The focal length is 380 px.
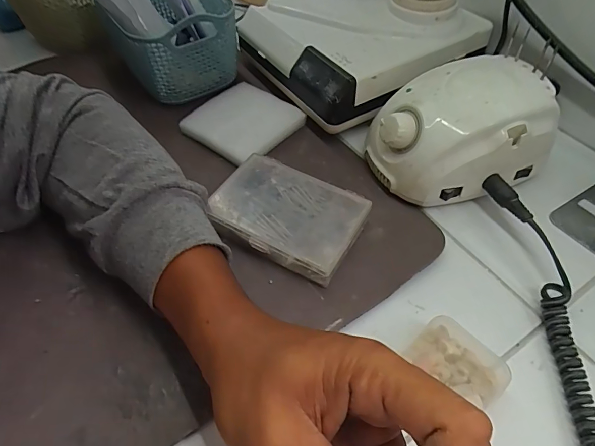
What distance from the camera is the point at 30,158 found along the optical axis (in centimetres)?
27.0

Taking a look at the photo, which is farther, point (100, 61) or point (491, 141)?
point (100, 61)

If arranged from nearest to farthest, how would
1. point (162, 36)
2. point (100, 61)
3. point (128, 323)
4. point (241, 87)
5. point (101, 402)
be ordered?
point (101, 402), point (128, 323), point (162, 36), point (241, 87), point (100, 61)

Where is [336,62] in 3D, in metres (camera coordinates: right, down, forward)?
(0.037, -0.151, 0.363)

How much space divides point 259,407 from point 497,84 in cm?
29.4

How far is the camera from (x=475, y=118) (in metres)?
0.297

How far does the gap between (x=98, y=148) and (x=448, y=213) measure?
0.283m

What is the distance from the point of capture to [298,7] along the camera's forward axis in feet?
1.425

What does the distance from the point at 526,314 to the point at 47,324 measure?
344mm

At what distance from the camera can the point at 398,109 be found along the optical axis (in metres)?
0.321

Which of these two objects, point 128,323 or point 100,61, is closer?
point 128,323

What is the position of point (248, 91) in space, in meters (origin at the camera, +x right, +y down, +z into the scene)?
(-0.054, -0.145, 0.425)

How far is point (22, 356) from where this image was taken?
261 millimetres

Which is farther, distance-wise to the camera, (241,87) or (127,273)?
(241,87)

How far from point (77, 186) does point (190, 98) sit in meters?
0.192

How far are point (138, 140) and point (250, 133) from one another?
0.372 feet

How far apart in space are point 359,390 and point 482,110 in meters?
0.237

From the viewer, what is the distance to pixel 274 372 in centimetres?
17.6

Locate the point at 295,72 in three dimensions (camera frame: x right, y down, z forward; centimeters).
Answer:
(-0.2, -15.1, 38.6)

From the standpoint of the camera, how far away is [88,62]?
48.9 centimetres

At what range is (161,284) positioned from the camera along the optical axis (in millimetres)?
235

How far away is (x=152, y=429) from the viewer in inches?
9.20

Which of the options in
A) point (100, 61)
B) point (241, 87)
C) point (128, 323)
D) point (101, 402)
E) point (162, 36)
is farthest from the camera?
point (100, 61)
